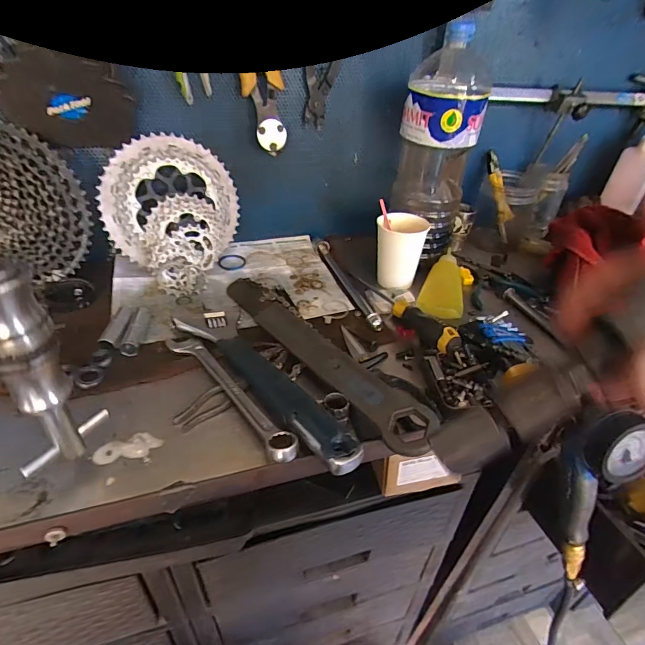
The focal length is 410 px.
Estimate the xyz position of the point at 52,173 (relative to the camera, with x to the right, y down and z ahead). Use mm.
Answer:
(-316, -174, 479)

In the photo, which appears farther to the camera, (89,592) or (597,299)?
(89,592)

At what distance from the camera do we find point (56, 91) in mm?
439

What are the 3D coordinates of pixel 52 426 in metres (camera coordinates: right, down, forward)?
(-0.199, 0.077, 0.302)

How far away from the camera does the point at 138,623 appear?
0.460m

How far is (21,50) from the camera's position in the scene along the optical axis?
40.6 centimetres

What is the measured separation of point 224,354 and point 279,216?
0.286m

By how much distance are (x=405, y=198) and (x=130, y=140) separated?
1.203ft

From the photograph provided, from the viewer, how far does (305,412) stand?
1.126ft

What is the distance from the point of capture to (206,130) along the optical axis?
1.770 feet

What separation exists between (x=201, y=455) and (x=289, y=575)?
0.846 feet

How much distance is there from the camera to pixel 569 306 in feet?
0.544

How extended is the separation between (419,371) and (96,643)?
18.91 inches

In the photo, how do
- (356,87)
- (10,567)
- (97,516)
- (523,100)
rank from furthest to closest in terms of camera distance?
(523,100), (356,87), (10,567), (97,516)

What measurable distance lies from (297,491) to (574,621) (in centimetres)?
105.1

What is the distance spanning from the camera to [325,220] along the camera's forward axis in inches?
26.60

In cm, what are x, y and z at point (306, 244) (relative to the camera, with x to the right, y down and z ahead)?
(-2.7, -12.7, 66.5)

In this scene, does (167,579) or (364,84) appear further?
(364,84)

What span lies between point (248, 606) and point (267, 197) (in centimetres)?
56.5

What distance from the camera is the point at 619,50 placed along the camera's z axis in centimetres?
62.4

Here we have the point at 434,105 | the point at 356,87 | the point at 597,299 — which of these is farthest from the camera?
the point at 356,87

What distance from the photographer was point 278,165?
59.1 centimetres
